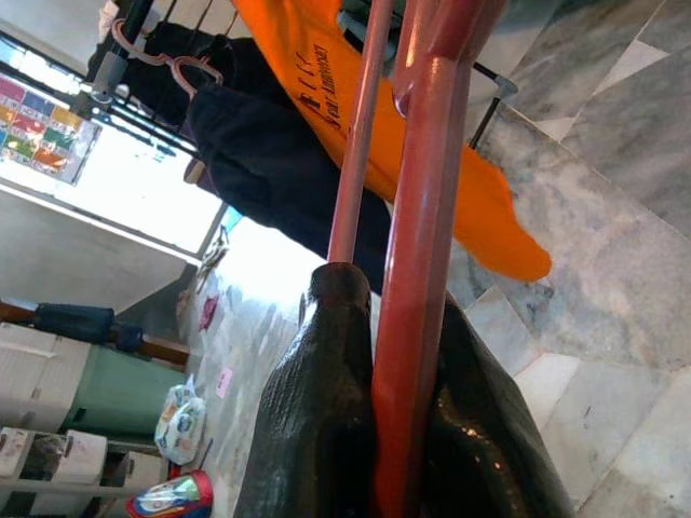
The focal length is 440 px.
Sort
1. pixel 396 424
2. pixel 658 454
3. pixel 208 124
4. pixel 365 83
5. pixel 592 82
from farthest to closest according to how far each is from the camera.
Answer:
1. pixel 592 82
2. pixel 658 454
3. pixel 208 124
4. pixel 365 83
5. pixel 396 424

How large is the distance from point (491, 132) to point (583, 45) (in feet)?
0.93

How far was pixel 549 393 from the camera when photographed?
79.6 cm

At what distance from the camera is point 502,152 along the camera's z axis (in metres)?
1.13

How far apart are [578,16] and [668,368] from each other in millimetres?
895

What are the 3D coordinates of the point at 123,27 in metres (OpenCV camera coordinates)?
(-0.247, -0.253, 0.475)

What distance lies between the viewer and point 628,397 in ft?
2.28

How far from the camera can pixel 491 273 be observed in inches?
39.54

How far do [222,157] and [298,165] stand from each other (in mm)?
82

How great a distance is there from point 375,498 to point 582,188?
3.238 ft

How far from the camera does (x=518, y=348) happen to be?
87.7cm

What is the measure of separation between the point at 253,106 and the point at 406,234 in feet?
1.50

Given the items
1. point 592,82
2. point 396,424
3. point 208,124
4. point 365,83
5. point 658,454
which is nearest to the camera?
point 396,424

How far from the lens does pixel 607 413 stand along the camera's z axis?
0.71 metres

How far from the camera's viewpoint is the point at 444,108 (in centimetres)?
6.6

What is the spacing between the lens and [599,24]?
102.9cm

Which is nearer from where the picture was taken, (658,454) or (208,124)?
(208,124)

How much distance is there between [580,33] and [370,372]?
4.215 ft

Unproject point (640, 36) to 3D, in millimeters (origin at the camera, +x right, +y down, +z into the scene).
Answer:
(625, -477, 929)

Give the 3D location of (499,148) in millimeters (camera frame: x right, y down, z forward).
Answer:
(393, -288, 1138)

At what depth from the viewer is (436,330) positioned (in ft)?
0.20

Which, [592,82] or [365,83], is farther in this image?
[592,82]

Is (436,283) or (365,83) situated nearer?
(436,283)
